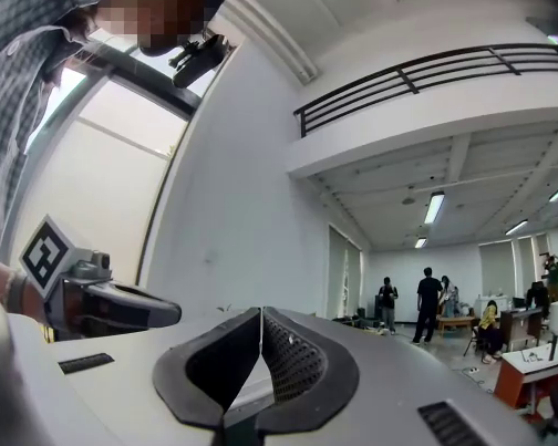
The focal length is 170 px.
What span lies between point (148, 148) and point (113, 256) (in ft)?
2.891

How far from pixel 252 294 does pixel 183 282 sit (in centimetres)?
60.8

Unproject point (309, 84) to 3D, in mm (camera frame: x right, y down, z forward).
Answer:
(651, -2704, 2770)

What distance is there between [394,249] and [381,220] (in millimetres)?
2030

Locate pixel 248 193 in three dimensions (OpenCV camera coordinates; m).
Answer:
(-0.264, -0.264, 1.442)

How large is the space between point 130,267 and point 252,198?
111.2 centimetres

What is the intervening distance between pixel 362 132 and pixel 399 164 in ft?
2.899

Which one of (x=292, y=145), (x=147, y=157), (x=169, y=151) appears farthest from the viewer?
(x=292, y=145)

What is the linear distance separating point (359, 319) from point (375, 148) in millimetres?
2355

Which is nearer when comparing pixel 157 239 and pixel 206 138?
pixel 157 239

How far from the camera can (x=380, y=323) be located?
2232 millimetres

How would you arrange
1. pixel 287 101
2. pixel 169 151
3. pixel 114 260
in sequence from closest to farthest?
pixel 114 260 < pixel 169 151 < pixel 287 101

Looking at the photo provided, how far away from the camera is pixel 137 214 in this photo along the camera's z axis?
3.125 ft

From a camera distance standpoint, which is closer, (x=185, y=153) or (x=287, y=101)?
(x=185, y=153)

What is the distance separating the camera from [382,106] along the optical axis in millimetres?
1423

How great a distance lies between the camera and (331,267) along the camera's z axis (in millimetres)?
3291

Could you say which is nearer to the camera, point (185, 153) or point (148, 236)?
point (148, 236)

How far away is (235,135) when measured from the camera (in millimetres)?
1408

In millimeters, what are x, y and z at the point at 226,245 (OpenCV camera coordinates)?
(-384, 163, 1181)

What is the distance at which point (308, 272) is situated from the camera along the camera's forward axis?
6.907 feet

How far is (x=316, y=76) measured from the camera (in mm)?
2734

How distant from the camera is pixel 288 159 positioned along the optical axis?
2.081 meters

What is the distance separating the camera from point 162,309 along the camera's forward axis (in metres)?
0.138
